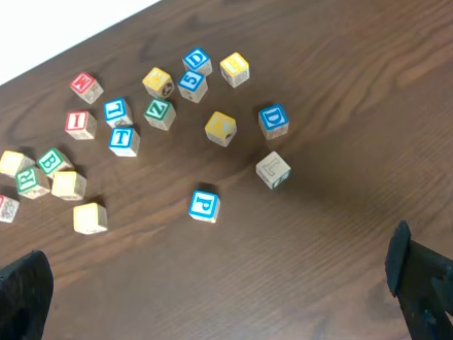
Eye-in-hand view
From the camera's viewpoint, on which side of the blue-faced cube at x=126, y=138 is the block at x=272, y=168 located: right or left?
Right

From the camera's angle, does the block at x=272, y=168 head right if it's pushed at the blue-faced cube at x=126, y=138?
No

